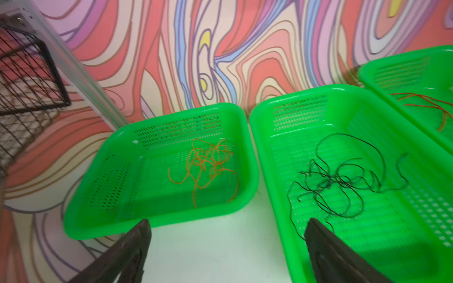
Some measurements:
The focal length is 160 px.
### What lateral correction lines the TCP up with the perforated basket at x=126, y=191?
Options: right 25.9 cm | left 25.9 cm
left 25.9 cm

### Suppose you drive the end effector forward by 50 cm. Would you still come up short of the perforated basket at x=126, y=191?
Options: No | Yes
No

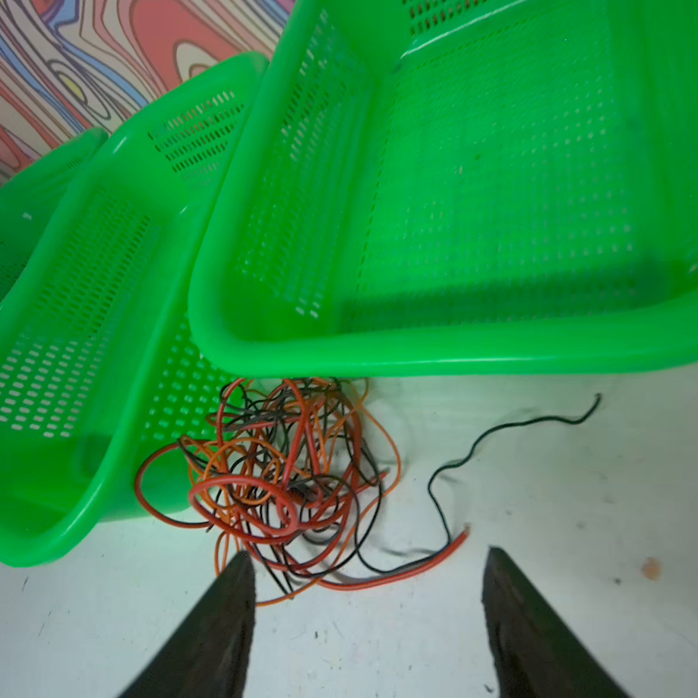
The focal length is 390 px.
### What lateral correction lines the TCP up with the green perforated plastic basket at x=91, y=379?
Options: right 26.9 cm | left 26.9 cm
left 26.9 cm

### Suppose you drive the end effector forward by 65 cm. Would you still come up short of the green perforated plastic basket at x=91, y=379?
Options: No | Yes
No

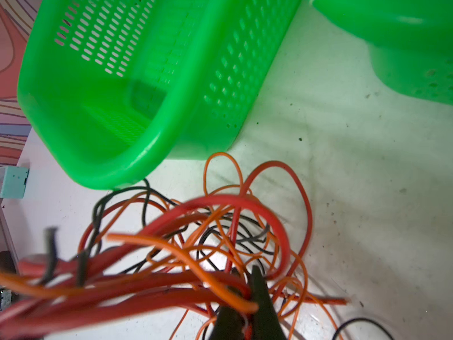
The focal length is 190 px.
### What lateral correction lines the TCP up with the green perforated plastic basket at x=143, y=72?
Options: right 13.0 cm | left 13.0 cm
left 13.0 cm

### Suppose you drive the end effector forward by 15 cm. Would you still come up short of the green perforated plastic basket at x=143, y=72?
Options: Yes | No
Yes

